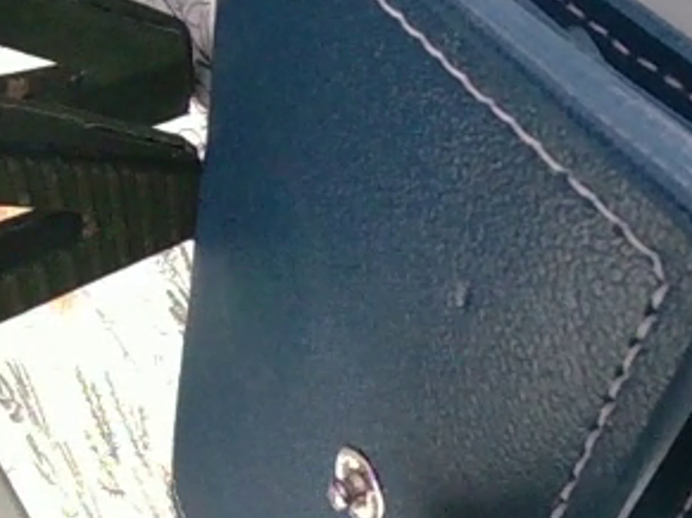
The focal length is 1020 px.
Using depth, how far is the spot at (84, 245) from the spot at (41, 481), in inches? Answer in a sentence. That's roughly 7.4 in.
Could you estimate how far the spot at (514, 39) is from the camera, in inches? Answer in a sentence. The spot at (514, 39) sits about 3.1 in away.
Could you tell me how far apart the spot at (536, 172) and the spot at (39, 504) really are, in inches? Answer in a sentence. I get 10.7 in.
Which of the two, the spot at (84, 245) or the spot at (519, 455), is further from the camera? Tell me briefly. Probably the spot at (84, 245).
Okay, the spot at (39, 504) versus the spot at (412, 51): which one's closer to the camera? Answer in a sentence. The spot at (412, 51) is nearer the lens.
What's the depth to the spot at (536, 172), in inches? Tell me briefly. 2.9 in or so.
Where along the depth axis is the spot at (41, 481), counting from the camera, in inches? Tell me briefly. Maybe 12.1 in.
